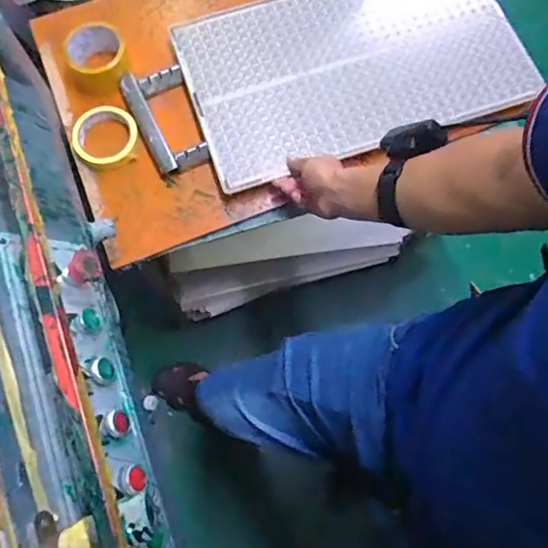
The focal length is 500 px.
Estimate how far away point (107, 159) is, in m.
0.750
